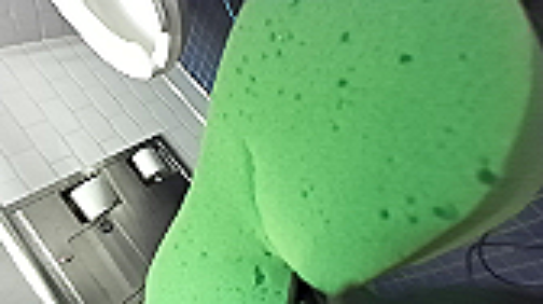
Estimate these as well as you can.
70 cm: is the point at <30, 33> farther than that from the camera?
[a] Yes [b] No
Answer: [a] Yes
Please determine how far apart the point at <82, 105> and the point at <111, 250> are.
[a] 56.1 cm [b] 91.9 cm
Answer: [a] 56.1 cm
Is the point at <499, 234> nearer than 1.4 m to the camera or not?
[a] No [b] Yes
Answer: [b] Yes
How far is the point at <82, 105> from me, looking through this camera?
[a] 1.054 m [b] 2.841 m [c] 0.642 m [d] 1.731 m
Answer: [a] 1.054 m
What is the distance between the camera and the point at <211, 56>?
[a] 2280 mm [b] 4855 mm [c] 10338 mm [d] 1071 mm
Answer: [d] 1071 mm
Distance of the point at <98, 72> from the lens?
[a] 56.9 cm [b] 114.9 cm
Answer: [b] 114.9 cm
